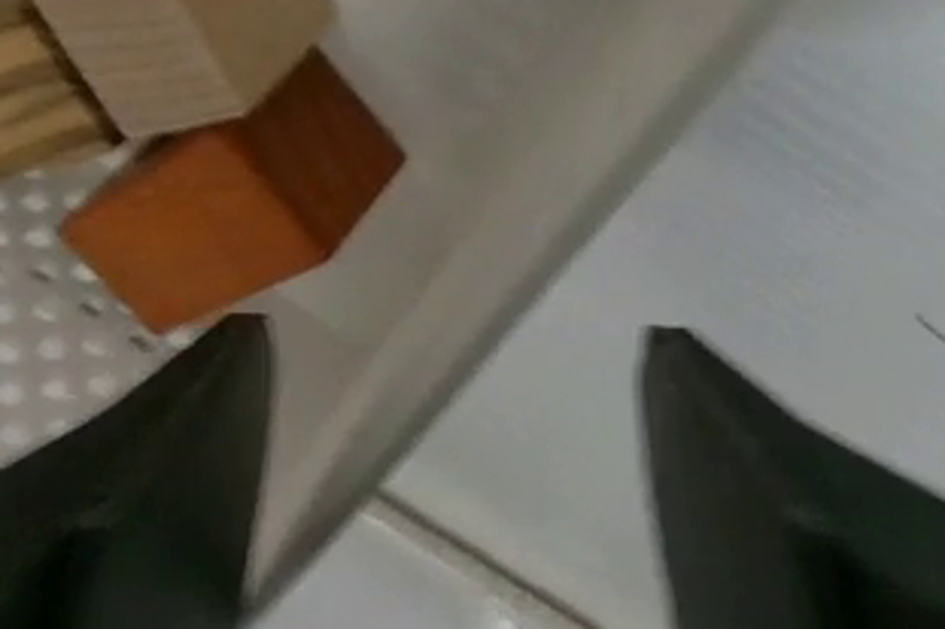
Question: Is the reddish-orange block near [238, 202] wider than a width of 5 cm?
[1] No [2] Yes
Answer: [1]

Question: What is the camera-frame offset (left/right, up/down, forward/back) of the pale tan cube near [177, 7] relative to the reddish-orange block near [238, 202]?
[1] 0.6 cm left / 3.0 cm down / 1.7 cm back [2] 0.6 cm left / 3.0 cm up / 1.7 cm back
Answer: [2]

